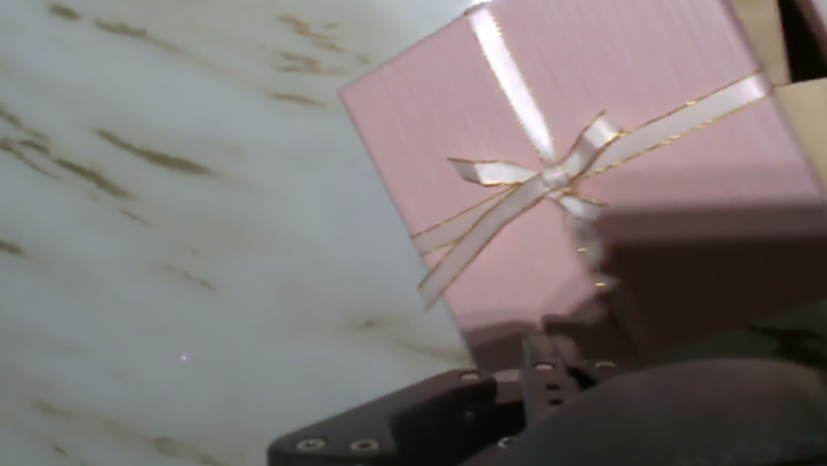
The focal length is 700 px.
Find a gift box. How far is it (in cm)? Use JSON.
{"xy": [580, 116], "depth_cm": 26.3}
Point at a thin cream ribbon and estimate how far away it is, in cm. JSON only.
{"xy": [606, 147], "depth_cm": 25.8}
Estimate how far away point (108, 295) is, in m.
0.397
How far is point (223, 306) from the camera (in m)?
0.386
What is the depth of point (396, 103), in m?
0.290
